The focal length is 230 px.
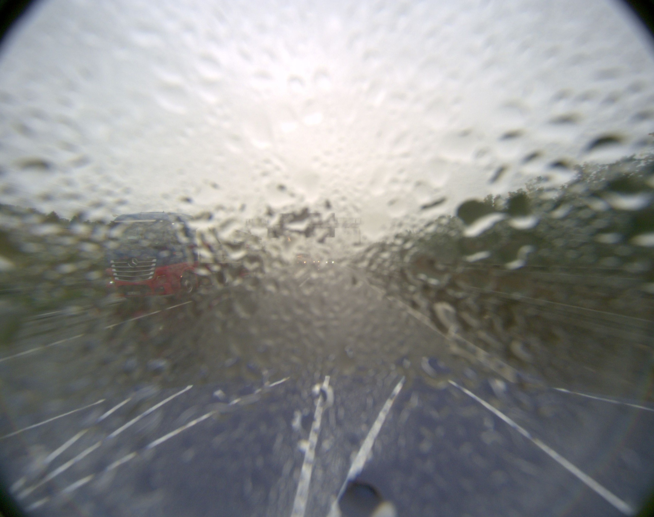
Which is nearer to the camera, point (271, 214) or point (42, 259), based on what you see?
point (42, 259)

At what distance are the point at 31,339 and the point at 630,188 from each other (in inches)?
1860

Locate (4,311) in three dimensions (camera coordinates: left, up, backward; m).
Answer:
(12.10, -1.88, -8.59)

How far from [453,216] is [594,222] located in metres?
36.6

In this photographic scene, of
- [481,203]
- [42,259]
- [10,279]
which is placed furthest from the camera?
[481,203]

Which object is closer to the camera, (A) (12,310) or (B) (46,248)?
(A) (12,310)

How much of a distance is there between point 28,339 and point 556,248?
44.6 metres

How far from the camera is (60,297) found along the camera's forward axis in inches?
419

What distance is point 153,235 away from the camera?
1028 centimetres

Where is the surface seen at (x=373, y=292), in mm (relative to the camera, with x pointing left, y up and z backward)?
(-2069, -1460, -10549)

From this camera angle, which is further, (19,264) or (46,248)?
(46,248)

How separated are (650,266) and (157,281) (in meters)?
37.7

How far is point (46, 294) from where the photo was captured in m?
10.1

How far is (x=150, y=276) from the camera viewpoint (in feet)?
28.9

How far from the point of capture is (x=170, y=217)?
9.25m

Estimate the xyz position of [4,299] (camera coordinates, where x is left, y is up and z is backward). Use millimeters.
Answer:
(12382, -1458, -8780)

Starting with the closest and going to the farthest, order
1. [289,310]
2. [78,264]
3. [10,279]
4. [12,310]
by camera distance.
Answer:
[289,310] < [12,310] < [10,279] < [78,264]

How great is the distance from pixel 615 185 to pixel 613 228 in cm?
671

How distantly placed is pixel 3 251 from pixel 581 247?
1986 inches

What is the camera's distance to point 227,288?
1331 centimetres

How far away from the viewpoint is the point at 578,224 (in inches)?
1073

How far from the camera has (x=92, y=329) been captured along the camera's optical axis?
600 cm

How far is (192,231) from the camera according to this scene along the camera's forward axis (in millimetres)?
10563
